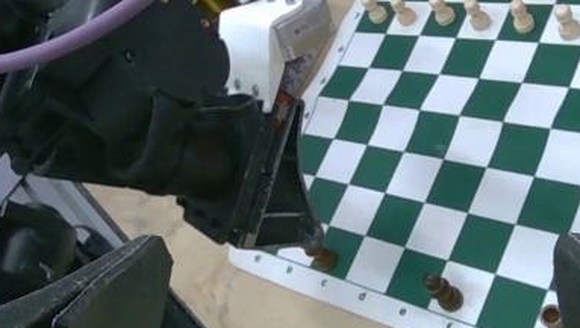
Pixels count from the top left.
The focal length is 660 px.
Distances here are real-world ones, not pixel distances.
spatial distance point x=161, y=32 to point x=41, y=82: 0.056 m.
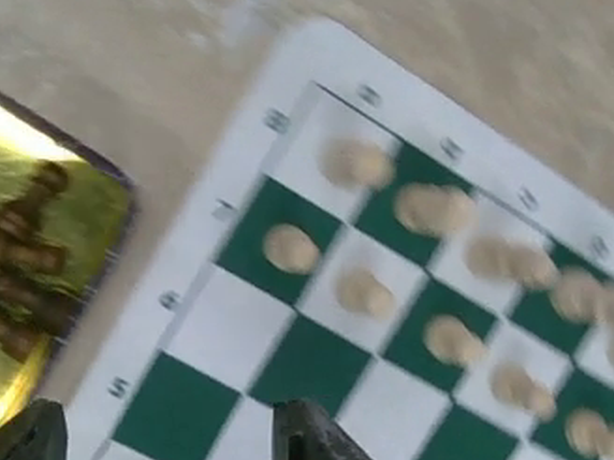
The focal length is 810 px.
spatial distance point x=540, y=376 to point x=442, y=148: 0.100 m.
